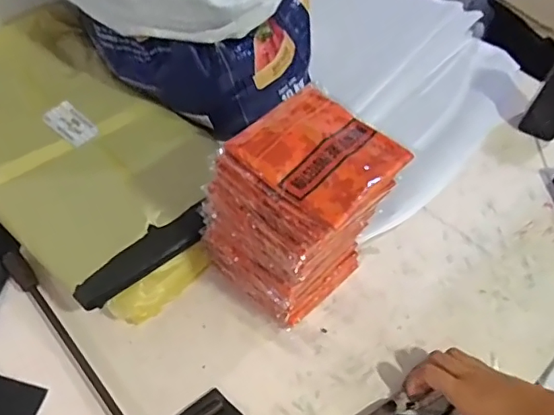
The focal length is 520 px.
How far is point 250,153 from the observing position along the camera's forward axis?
47.8 centimetres

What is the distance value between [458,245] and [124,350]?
0.44 metres

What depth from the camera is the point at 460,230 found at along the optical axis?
69.9cm

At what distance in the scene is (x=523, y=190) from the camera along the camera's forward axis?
0.75m

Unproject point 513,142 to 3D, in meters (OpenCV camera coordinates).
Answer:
(0.347, -0.086, 0.812)

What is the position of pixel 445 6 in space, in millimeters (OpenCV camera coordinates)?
(296, -345, 1014)

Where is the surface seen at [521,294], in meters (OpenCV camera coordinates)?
(0.303, 0.113, 0.655)

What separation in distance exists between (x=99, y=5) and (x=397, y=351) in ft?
1.65

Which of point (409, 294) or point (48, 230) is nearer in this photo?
point (48, 230)

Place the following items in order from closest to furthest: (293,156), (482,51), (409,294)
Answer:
(293,156) → (409,294) → (482,51)

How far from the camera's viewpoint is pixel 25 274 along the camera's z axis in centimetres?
58.6

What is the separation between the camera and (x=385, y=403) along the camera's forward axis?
53.4 cm

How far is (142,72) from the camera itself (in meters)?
0.66

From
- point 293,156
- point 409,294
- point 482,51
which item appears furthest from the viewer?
point 482,51

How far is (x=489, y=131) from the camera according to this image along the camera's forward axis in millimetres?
815

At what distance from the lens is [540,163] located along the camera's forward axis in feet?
2.60

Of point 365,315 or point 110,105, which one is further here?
point 110,105

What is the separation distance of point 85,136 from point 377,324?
42.7 cm

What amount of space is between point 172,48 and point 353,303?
364mm

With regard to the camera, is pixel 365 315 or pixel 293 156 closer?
pixel 293 156

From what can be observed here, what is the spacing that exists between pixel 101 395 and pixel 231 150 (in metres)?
0.29

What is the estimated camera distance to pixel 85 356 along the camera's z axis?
54.2 centimetres

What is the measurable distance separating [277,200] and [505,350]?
0.35 metres
